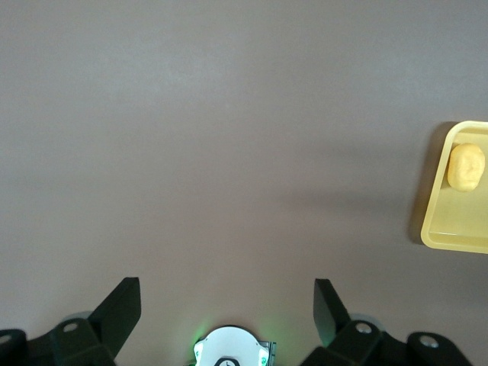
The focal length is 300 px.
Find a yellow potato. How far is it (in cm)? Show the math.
Position in the image: (467, 162)
Edge pixels: (462, 191), (470, 143)
Span in pixels = √((470 − 462)² + (191 − 143)²) = 49 px
Real span ≈ 9.2 cm
Depth = focal length × real span ÷ span in pixels = 300 × 9.2 ÷ 49 = 56.3 cm
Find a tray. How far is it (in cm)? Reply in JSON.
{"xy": [454, 225], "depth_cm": 60.6}
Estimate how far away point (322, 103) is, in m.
0.57
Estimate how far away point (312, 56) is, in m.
0.55
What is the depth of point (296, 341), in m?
0.71
